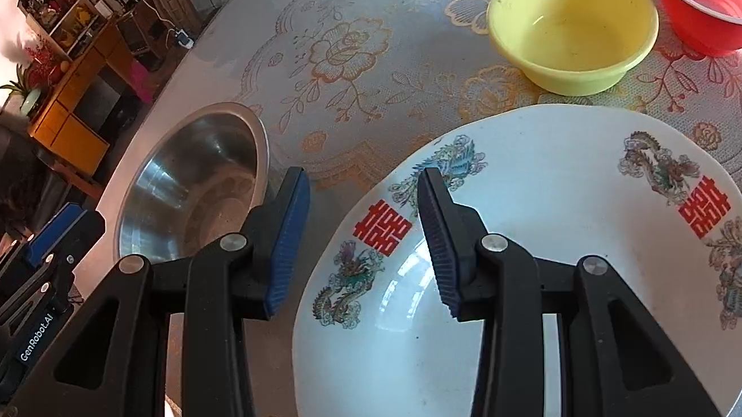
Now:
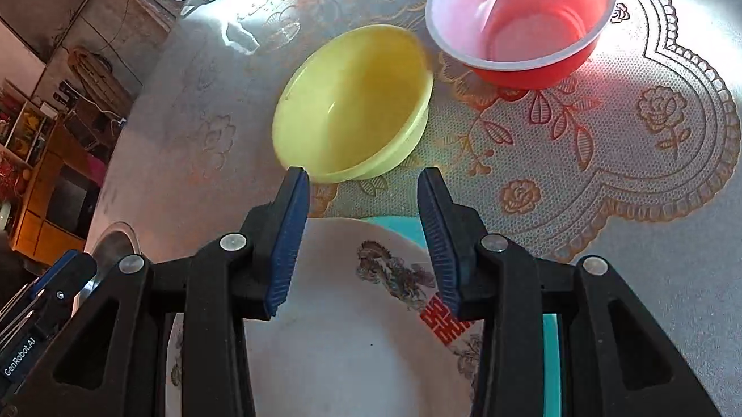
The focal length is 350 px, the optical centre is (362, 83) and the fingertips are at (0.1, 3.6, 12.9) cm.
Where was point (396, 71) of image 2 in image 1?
[596, 9]
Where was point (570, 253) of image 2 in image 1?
out of view
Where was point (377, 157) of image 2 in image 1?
[603, 71]
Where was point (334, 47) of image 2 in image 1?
out of view
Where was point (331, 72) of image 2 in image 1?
out of view
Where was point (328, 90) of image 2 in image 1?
[532, 8]
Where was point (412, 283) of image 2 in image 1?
[677, 175]
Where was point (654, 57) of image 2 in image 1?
out of view
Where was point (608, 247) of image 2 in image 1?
out of view
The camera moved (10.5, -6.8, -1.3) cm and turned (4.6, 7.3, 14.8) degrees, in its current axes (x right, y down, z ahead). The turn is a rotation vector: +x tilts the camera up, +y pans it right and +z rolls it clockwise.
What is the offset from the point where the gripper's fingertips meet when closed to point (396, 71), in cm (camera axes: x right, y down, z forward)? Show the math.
Same point in image 1: (596, 9)
Lens distortion: too large to triangulate
Depth ≈ 23.7 cm
Right of the camera = (x − centre x) × depth ÷ focal length = (396 − 362) × 23.7 ÷ 350 = 2.3 cm
Down from the camera = (y − centre y) × depth ÷ focal length = (71 − 83) × 23.7 ÷ 350 = -0.8 cm
From the fingertips = (right, down, depth) − fingertips = (2.3, -0.8, 23.7) − (0.1, 3.6, 12.9) = (2.2, -4.4, 10.8) cm
Would the fingertips close on that exact spot? no
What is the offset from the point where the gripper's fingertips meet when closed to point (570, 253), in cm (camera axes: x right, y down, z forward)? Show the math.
Same point in image 1: out of view, so can't triangulate
Depth ≈ 13.1 cm
Right of the camera ≈ 10.0 cm
Down from the camera ≈ 8.2 cm
From the fingertips = (right, down, depth) − fingertips = (10.0, 8.2, 13.1) − (0.1, 3.6, 12.9) = (9.9, 4.6, 0.2) cm
Would the fingertips close on that exact spot? no
